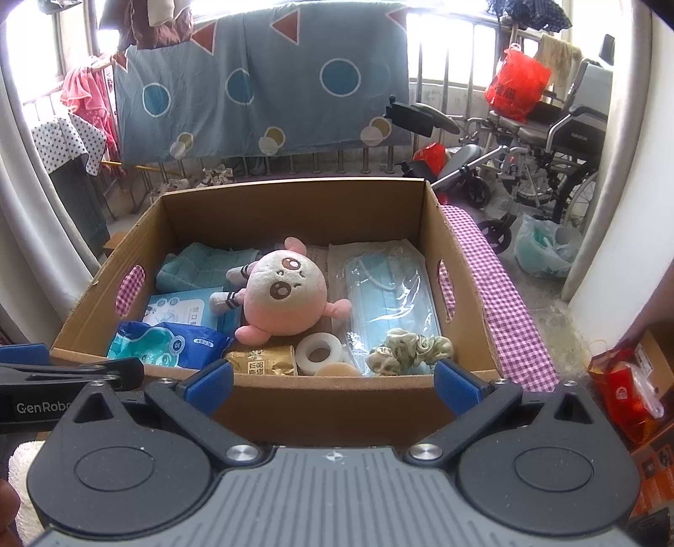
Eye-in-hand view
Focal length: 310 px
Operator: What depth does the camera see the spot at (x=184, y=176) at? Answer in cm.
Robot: 171.8 cm from the camera.
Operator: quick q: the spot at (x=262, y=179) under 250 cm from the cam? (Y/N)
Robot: Y
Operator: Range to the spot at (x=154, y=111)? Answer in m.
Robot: That's 1.385 m.
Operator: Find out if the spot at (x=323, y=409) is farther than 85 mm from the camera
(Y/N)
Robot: Y
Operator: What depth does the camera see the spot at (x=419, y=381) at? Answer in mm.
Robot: Roughly 175 mm.
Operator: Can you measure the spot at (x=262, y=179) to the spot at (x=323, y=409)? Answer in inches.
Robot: Straight line: 68.3 in.
